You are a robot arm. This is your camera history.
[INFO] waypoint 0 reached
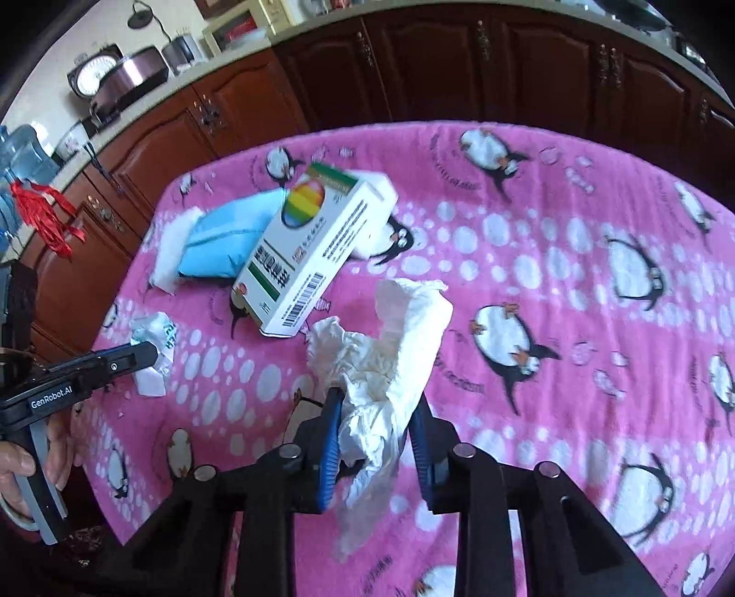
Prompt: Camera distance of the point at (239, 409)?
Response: 16.5 centimeters

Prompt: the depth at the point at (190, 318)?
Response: 22.4 centimeters

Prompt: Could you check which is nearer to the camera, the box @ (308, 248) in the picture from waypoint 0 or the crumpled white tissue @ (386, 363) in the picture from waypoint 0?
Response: The crumpled white tissue

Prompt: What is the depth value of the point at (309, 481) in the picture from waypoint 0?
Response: 7.0 centimeters

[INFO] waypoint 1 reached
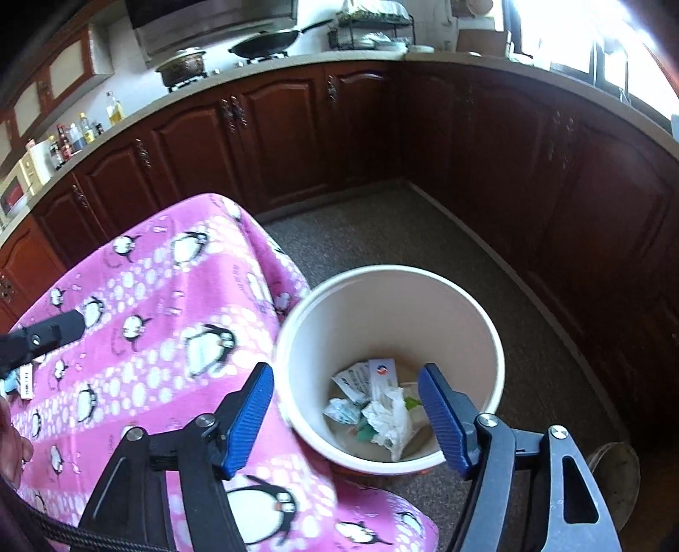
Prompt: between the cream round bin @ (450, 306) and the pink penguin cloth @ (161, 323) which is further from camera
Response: The cream round bin

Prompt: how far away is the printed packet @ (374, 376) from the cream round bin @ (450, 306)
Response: 19.3 centimeters

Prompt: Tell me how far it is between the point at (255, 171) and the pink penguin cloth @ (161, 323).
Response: 104.1 centimeters

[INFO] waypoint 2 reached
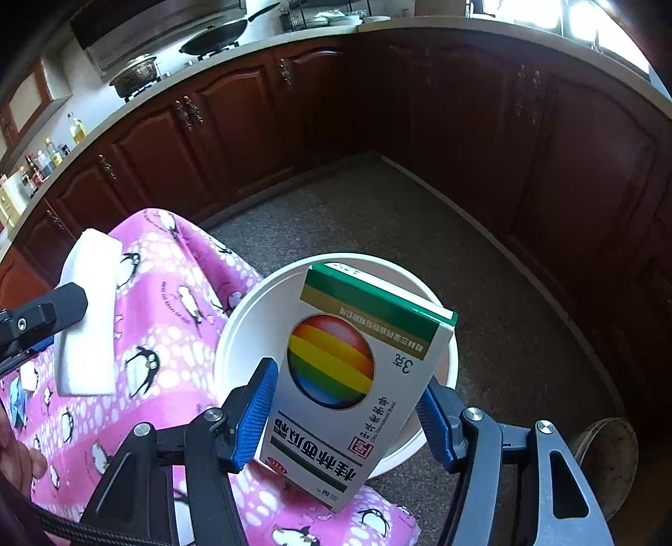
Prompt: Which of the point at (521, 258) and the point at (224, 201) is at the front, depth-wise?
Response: The point at (521, 258)

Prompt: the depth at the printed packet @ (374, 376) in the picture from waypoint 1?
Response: 45.5 centimeters

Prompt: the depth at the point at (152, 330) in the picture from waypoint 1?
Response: 22.4 centimeters

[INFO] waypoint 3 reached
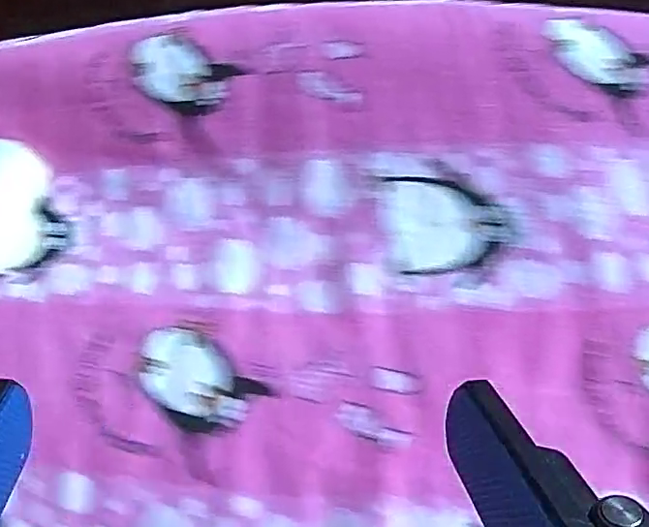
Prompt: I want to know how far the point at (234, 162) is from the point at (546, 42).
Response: 15.3 centimeters

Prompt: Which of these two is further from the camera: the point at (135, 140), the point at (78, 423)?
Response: The point at (135, 140)

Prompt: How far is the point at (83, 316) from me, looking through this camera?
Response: 23.7 centimeters

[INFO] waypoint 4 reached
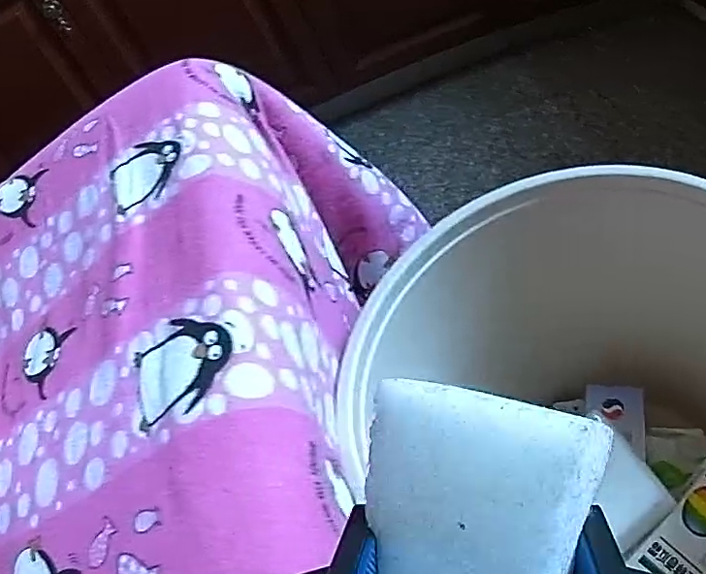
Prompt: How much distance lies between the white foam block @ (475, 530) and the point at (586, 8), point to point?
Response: 142.1 centimeters

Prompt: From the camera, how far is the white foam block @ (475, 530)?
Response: 9.5 centimeters

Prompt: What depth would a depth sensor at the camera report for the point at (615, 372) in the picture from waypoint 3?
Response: 20.5 centimeters

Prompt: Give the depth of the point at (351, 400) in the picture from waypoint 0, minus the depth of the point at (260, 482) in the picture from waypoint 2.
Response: -9.6 centimeters

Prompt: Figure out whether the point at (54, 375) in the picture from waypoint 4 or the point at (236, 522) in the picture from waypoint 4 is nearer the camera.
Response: The point at (236, 522) in the picture from waypoint 4

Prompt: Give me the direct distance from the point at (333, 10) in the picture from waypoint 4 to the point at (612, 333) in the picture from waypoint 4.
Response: 99.9 centimeters

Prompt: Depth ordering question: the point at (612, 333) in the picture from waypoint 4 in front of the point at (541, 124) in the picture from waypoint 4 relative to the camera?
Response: Yes

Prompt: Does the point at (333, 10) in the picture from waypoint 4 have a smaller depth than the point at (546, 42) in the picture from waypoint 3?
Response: No

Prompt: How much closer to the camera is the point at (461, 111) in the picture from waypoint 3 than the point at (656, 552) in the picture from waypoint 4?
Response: 7.7 centimeters

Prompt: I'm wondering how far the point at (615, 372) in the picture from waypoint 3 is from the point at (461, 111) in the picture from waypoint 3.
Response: 12.4 centimeters

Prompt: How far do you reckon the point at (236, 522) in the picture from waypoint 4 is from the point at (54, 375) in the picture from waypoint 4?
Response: 16.5 centimeters

